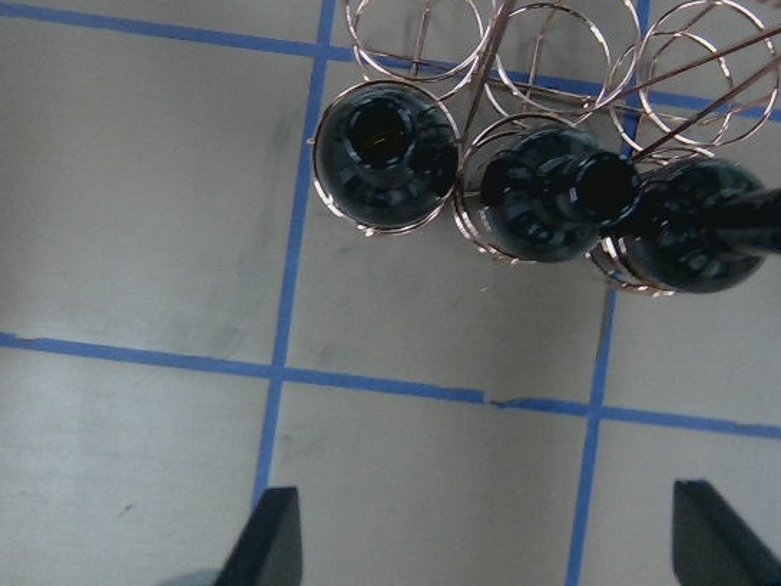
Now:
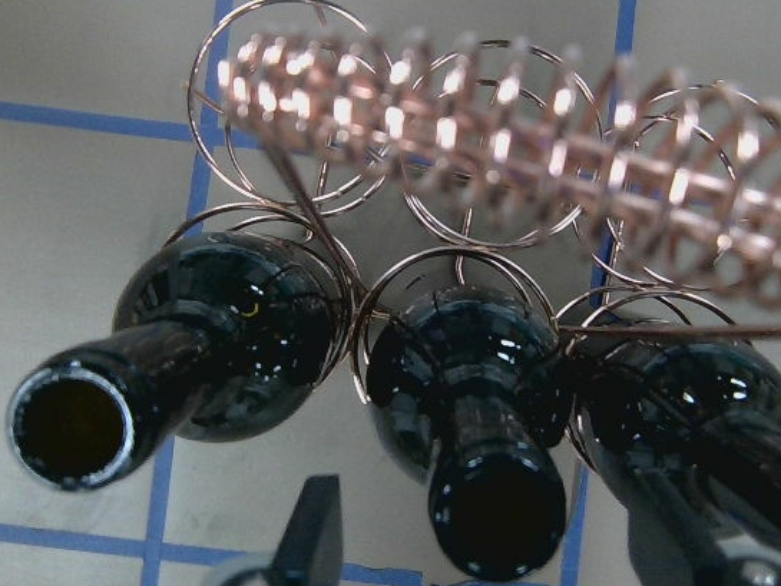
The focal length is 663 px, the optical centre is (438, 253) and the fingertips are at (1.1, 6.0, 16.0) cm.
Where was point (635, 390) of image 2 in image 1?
[662, 197]
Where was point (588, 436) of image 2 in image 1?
[627, 240]
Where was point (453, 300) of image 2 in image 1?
[538, 131]
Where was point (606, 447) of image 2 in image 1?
[645, 239]
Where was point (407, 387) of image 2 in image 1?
[516, 185]
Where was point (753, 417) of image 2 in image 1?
[739, 192]
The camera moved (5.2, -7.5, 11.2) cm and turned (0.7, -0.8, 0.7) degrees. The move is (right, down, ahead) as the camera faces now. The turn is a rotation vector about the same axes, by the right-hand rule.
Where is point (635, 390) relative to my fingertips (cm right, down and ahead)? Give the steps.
In image 1: (662, 197)
Lens distortion: small
With the camera's turn undone = (662, 197) rotated by (-0.7, 0.8, -0.7) degrees = (671, 202)
Shift in y = 202 - 390 = -188 px
Pixels from centre = 202 - 253 = -51 px
Depth = (focal length * move down - pixels from centre * move ahead) / shift = (663 * (-7.5) - (-51) * 11.2) / (-188) = (-4972.5 - (-571.2)) / (-188) = -4401.3 / (-188) = 23.4 cm
Right of the camera = (x - centre x) * depth / focal length = (635 - 438) * 23.4 / 663 = 7.0 cm
Down from the camera = (y - centre y) * depth / focal length = (390 - 253) * 23.4 / 663 = 4.8 cm
Offset = (right, down, depth) - fingertips = (7.0, 4.8, 23.4) - (1.1, 6.0, 16.0) = (5.9, -1.2, 7.4) cm
Between the fingers? no
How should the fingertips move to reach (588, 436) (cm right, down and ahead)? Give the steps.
In image 1: (627, 240)
Lens distortion: small
With the camera's turn undone = (627, 240) rotated by (-0.7, 0.8, -0.7) degrees = (637, 246)
Shift in y = 246 - 436 = -190 px
Pixels from centre = 246 - 253 = -7 px
Depth = (focal length * move down - pixels from centre * move ahead) / shift = (663 * (-7.5) - (-7) * 11.2) / (-190) = (-4972.5 - (-78.4)) / (-190) = -4894.1 / (-190) = 25.8 cm
Right of the camera = (x - centre x) * depth / focal length = (588 - 438) * 25.8 / 663 = 5.8 cm
Down from the camera = (y - centre y) * depth / focal length = (436 - 253) * 25.8 / 663 = 7.1 cm
Offset = (right, down, depth) - fingertips = (5.8, 7.1, 25.8) - (1.1, 6.0, 16.0) = (4.7, 1.1, 9.8) cm
Between the fingers? no
